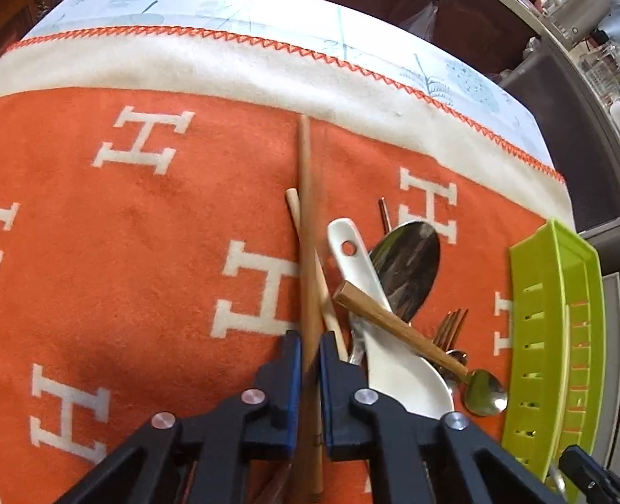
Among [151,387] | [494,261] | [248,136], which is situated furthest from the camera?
[494,261]

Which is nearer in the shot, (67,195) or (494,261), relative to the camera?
(67,195)

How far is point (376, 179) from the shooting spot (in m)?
0.167

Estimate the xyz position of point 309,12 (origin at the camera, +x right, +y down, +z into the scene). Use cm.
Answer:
(-0.1, -23.4, 21.7)

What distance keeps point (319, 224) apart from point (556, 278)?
15.9 centimetres

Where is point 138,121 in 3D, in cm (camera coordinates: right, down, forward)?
(-9.6, -7.4, 13.3)

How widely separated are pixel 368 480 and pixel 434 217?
15.8 centimetres

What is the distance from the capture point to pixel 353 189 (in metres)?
0.160

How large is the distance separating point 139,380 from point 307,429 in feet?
0.245

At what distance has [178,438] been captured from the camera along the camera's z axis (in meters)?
0.060

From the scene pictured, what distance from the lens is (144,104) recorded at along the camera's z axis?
13.7cm

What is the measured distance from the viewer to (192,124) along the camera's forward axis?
142 mm

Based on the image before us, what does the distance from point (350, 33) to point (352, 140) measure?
15.0 centimetres

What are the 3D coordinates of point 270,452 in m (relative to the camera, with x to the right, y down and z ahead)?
(-0.010, 0.052, 0.063)

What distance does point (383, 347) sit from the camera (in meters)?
0.130

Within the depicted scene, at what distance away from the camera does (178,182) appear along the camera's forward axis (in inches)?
5.18

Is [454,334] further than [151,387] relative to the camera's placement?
Yes

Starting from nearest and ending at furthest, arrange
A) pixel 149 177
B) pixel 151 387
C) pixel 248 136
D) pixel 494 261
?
1. pixel 151 387
2. pixel 149 177
3. pixel 248 136
4. pixel 494 261

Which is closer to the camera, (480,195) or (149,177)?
(149,177)

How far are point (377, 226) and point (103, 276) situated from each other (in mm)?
141

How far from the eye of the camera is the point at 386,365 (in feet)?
0.420

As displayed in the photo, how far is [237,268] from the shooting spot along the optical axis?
129 millimetres

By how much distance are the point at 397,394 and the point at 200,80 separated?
8.19 inches
